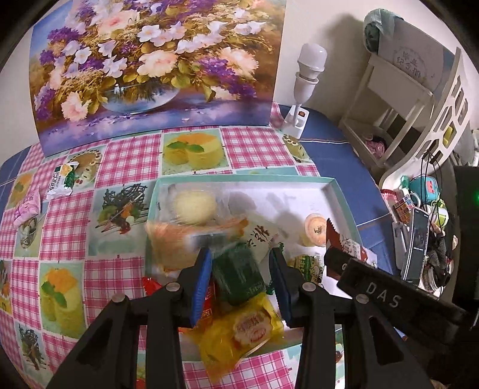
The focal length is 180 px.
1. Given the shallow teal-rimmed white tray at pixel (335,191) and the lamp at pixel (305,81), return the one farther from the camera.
shallow teal-rimmed white tray
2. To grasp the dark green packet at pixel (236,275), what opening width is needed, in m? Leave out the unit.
0.043
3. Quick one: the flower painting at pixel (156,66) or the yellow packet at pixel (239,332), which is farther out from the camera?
flower painting
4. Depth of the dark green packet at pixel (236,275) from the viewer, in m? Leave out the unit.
0.169
